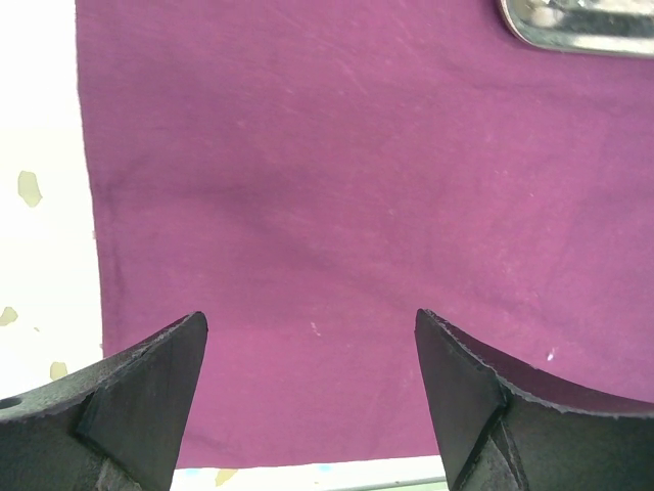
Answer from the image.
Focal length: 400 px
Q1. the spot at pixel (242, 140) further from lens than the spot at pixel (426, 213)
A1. no

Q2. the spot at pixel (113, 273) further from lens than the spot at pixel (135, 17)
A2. yes

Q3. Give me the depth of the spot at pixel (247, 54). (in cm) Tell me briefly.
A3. Somewhere near 19.7 centimetres.

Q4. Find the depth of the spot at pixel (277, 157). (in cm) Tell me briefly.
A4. 22.0 centimetres from the camera.

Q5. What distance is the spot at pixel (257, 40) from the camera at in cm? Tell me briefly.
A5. Estimated at 19.5 centimetres.

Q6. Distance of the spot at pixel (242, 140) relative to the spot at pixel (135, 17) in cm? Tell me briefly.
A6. Around 7.2 centimetres, point to point.

